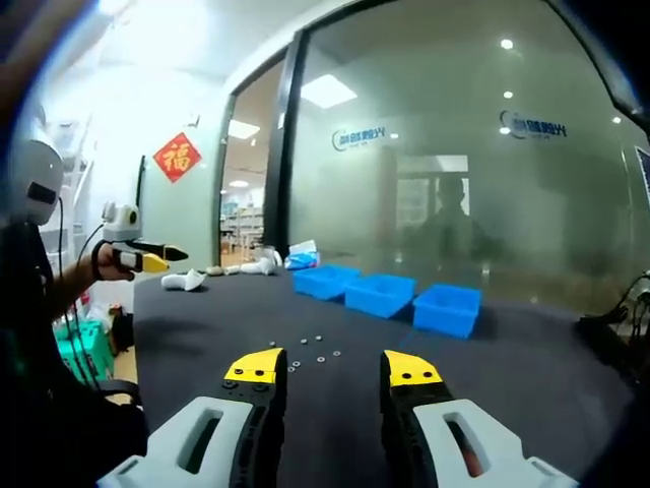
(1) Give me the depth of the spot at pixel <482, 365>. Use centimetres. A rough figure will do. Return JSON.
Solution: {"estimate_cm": 21}
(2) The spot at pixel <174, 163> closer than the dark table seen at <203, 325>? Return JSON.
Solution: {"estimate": false}
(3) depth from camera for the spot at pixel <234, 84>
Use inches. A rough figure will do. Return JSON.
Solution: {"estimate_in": 56}
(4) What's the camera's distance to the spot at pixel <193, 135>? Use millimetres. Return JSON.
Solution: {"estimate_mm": 1333}
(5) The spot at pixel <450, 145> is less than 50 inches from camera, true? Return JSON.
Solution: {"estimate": true}
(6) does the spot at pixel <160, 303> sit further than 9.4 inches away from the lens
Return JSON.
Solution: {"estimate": true}
